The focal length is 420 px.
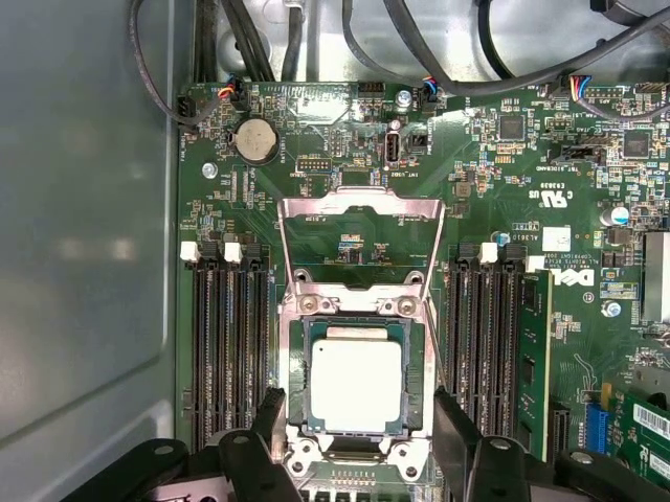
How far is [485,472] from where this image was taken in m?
0.09

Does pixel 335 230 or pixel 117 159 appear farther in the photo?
pixel 335 230

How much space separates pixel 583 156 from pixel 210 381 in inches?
8.18

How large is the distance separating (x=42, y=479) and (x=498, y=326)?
0.19m

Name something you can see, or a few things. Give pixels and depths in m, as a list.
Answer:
- small white sticker (557,240): 0.199 m
- cpu (356,379): 0.197 m
- green motherboard (345,158): 0.204 m
- round logo (588,297): 0.199 m

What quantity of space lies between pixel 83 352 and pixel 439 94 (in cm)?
18.7

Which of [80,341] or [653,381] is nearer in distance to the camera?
[80,341]

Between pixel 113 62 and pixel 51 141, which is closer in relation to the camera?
pixel 51 141

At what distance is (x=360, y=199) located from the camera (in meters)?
0.20

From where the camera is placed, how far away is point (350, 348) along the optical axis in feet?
0.65

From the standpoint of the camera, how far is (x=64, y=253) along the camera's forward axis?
132mm

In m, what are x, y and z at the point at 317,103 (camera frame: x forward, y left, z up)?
(0.204, 0.007, 0.077)

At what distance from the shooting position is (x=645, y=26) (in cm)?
17.8

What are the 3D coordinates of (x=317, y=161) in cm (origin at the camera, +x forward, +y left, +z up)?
(20.4, 0.7, 4.8)

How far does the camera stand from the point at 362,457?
201mm

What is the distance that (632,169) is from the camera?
0.20 meters

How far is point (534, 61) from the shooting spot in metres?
0.21
